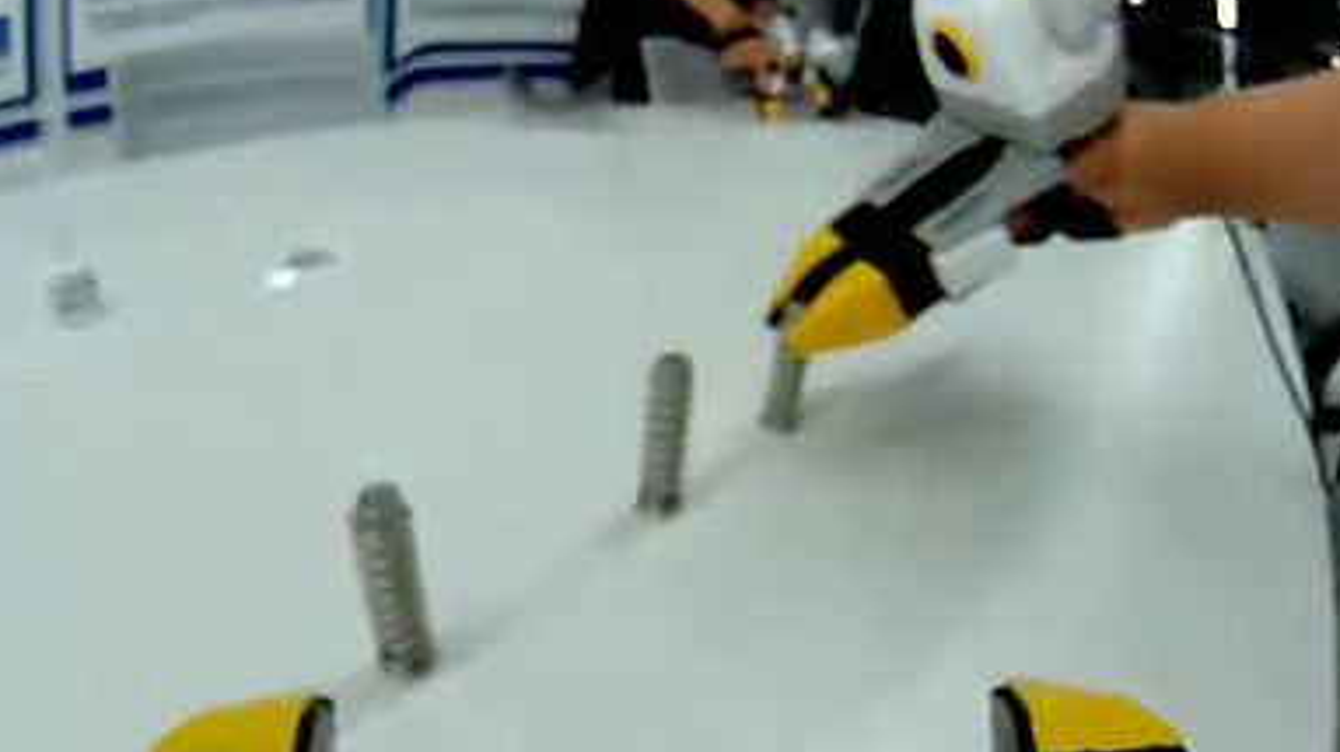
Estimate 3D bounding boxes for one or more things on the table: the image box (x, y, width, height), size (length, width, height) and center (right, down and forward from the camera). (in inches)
1. metal spring: [350, 483, 87, 196], [0.6, 0.3, 2.3], [-2.7, 2.2, 6.8] in

